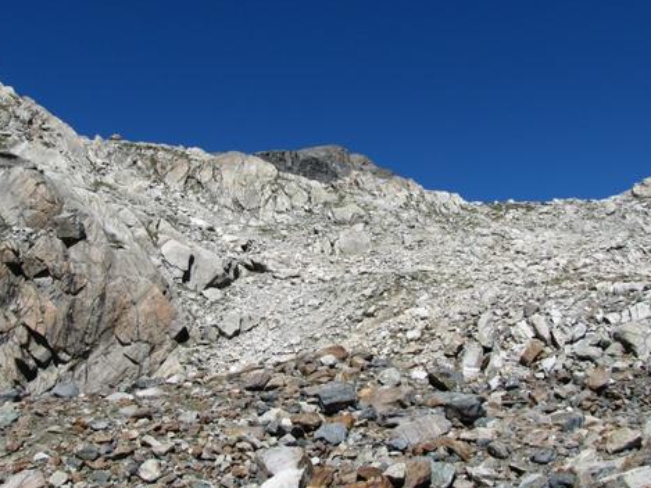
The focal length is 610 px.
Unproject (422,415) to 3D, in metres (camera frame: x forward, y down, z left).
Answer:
(14.80, 4.11, -2.32)

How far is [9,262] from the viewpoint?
835 inches

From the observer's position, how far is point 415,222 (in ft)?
125

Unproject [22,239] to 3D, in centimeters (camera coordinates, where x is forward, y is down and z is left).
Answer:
(2211, -18, 1101)

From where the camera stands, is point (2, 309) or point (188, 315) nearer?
point (2, 309)

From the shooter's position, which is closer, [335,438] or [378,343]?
[335,438]

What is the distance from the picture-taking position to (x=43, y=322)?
20629mm

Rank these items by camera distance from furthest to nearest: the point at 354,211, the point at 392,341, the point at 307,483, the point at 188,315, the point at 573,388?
the point at 354,211
the point at 188,315
the point at 392,341
the point at 573,388
the point at 307,483

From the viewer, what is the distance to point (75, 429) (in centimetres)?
1484

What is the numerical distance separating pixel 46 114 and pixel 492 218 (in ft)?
93.6

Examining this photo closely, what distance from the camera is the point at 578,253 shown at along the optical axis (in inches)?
1095

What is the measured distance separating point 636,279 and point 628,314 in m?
2.70

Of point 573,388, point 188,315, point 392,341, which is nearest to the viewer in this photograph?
point 573,388

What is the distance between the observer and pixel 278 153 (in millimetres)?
65590

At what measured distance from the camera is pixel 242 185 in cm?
4033

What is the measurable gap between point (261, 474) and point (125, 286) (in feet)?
40.5

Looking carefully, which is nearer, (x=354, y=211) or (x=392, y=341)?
(x=392, y=341)

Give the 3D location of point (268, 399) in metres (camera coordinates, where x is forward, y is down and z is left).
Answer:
(16.14, 4.10, 1.50)

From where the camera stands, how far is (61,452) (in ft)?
45.3

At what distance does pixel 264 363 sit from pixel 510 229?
22.0m

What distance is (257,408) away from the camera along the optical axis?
15636 millimetres

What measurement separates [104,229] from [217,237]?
8539mm

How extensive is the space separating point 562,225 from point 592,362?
23.2m
